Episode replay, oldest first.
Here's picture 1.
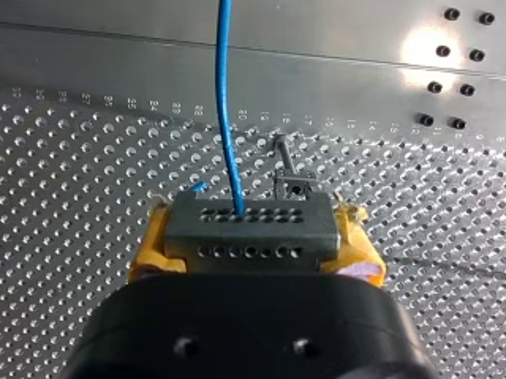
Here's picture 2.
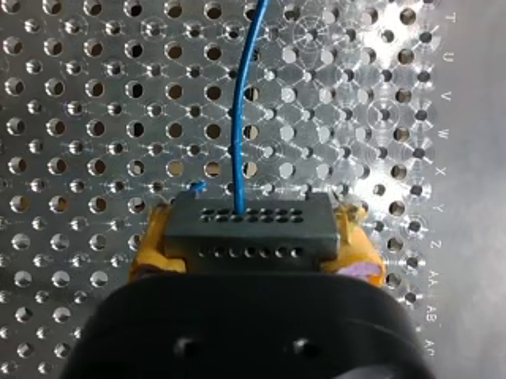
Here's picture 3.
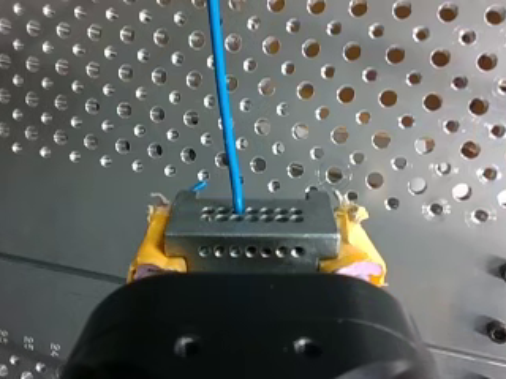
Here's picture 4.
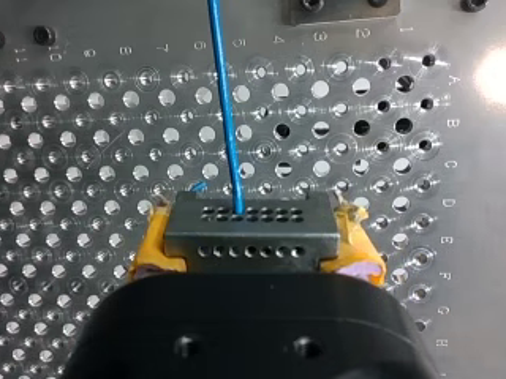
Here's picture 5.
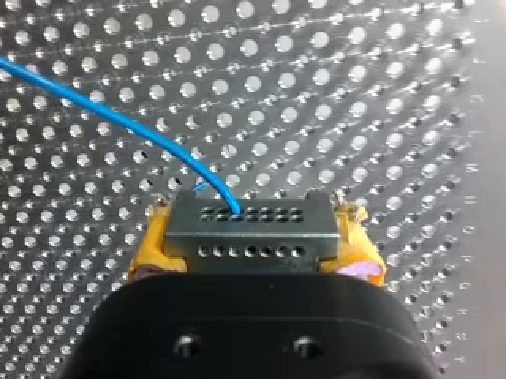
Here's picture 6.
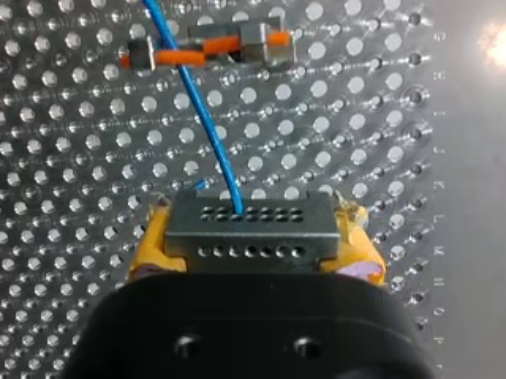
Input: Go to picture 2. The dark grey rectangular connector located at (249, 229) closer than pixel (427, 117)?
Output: yes
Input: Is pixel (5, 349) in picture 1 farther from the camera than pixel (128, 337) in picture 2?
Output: yes
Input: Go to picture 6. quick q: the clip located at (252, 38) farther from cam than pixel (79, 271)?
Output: no
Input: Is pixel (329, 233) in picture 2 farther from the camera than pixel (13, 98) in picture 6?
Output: no
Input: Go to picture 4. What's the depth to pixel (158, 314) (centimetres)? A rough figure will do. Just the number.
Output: 8
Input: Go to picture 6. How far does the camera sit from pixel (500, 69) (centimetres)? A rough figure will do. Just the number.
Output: 25
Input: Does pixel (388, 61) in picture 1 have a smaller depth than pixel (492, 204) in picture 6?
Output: no
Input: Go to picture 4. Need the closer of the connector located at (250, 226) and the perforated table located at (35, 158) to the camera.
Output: connector
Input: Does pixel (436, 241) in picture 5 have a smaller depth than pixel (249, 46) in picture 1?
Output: yes
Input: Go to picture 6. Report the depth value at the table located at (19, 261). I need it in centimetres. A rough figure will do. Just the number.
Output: 33
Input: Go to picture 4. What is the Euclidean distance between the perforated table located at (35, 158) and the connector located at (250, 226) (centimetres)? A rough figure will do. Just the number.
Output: 20
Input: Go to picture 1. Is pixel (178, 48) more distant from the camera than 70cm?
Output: no
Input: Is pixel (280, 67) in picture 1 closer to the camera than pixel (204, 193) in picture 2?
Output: no
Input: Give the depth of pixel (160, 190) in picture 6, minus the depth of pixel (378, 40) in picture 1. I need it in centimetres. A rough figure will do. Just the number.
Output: -11
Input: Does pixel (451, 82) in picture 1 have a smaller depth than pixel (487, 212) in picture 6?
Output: no
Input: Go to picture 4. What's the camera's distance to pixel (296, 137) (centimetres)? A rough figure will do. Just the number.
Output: 25
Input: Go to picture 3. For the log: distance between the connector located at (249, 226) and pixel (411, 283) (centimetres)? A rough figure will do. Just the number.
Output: 15
